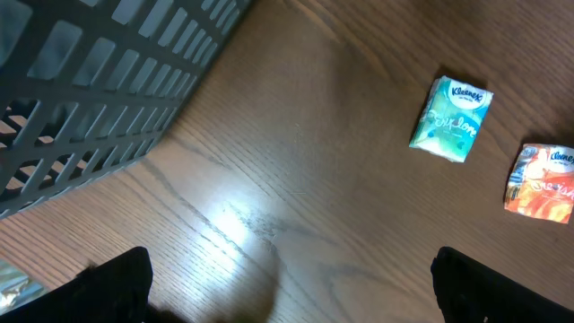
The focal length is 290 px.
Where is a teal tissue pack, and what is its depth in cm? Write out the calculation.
Position in the image: (459, 102)
Endpoints: (438, 154), (465, 83)
Span in pixels = √((465 − 438)² + (154 − 83)²) = 76 px
Actual span ≈ 7.3 cm
Distance from the camera = focal length × actual span ÷ span in pixels = 290 × 7.3 ÷ 76 = 27.9 cm
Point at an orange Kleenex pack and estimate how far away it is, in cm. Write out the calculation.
Position in the image: (539, 198)
Endpoints: (536, 217), (550, 145)
Span in pixels = √((550 − 536)² + (217 − 145)²) = 73 px
Actual span ≈ 7.3 cm
Distance from the camera = focal length × actual span ÷ span in pixels = 290 × 7.3 ÷ 73 = 29.0 cm
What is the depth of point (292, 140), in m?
0.325
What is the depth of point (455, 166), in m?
0.316
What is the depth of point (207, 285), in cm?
35.0
